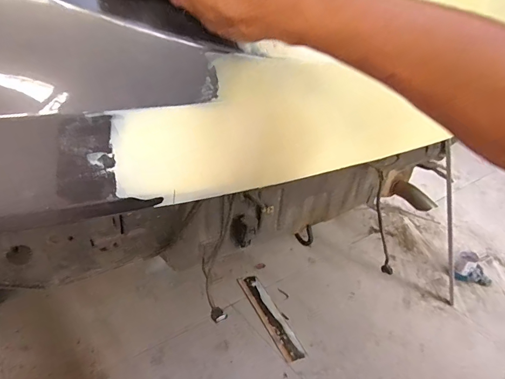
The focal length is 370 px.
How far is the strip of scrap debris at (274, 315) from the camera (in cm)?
108.9
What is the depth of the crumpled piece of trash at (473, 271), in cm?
128.1
